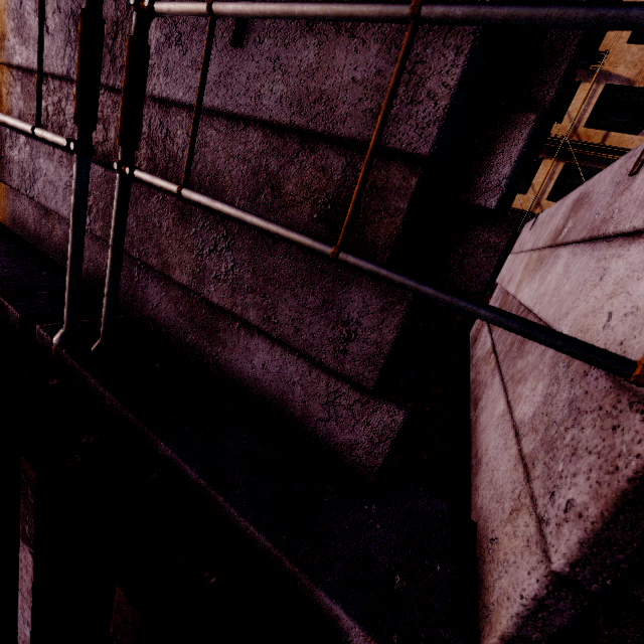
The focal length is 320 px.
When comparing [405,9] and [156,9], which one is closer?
[405,9]

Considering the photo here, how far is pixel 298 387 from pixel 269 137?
0.97 metres

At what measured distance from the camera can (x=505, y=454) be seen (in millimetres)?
1214

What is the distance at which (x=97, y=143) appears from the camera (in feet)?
5.83

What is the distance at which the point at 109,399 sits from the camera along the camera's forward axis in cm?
121

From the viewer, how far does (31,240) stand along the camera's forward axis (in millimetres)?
2295

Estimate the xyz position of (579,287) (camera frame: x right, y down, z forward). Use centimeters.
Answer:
(101, -14, 126)

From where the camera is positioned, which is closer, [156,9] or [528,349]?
[156,9]

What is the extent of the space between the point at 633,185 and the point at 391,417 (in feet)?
3.84

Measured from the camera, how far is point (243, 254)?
4.32 ft

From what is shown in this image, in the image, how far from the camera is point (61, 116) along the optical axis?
1.92 meters

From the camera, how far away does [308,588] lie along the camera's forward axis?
2.71 feet

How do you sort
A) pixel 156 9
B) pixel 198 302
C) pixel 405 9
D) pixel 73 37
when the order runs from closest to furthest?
1. pixel 405 9
2. pixel 156 9
3. pixel 198 302
4. pixel 73 37

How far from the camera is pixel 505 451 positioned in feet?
4.03

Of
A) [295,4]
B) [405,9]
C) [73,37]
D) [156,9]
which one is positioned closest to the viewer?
[405,9]

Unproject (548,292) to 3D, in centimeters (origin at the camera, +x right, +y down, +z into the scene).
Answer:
(115, -15, 163)

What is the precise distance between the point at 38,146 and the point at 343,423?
8.14 ft

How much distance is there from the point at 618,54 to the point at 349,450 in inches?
1043

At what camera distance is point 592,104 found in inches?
698

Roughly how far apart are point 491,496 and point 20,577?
5.42 feet

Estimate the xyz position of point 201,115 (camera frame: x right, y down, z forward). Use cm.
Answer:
(-51, -88, 137)

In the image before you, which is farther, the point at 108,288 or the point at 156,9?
the point at 108,288

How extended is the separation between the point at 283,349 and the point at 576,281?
123 cm
